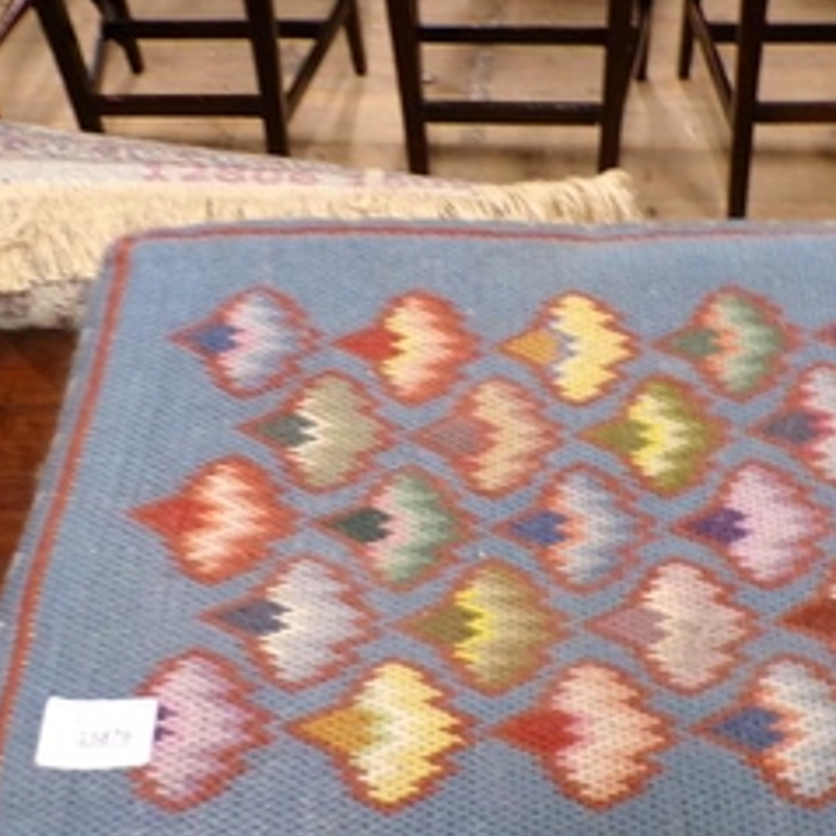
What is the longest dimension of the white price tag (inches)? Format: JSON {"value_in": 1.4}
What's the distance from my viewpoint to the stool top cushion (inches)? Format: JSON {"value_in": 18.3}
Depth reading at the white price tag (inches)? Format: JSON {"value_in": 17.6}
